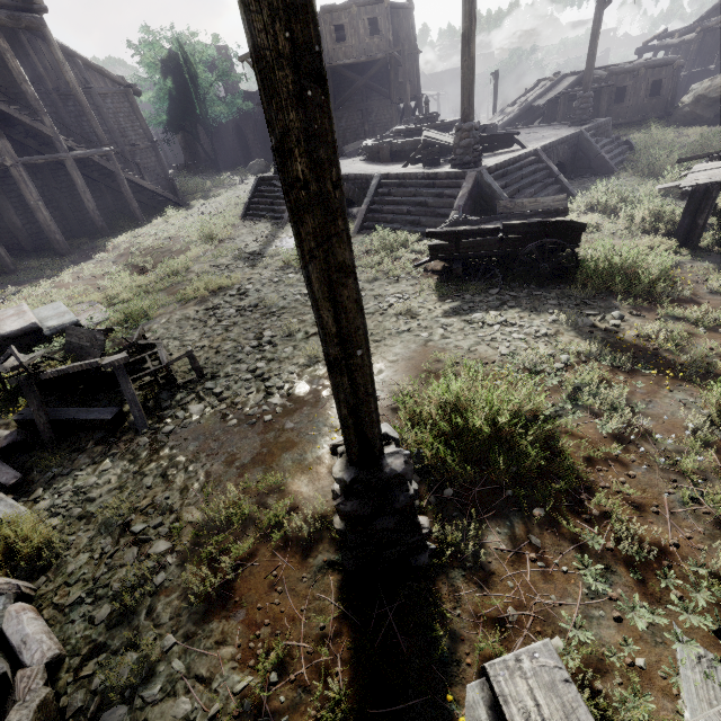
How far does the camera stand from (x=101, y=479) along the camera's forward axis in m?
4.74

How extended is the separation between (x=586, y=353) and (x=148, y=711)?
6293mm

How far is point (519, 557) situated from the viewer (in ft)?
10.6

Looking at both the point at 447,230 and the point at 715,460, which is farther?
the point at 447,230

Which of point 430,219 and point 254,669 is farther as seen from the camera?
point 430,219

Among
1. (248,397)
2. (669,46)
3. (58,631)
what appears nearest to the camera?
(58,631)

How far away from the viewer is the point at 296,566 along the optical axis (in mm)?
3449

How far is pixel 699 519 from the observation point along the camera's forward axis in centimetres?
327

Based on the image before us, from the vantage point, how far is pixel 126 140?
2184 cm

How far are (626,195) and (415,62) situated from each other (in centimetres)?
2515

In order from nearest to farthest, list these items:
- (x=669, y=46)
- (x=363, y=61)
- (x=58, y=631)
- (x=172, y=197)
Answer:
1. (x=58, y=631)
2. (x=172, y=197)
3. (x=363, y=61)
4. (x=669, y=46)

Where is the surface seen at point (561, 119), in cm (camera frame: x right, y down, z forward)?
(1366, -1634, 2448)

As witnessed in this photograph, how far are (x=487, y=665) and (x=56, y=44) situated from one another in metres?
26.2

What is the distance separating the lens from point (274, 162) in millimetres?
17453

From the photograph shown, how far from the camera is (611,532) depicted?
3295 mm

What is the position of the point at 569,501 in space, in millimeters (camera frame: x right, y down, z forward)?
(2070, 1400, 3570)

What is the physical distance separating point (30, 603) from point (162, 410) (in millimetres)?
2739

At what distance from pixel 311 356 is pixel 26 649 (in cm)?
458

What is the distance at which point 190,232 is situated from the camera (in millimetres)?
15445

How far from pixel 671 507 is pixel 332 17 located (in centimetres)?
3275

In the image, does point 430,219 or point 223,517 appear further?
point 430,219

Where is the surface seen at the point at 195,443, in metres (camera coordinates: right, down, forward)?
(-2.31, 1.16, 5.05)

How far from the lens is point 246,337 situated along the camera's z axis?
740 cm
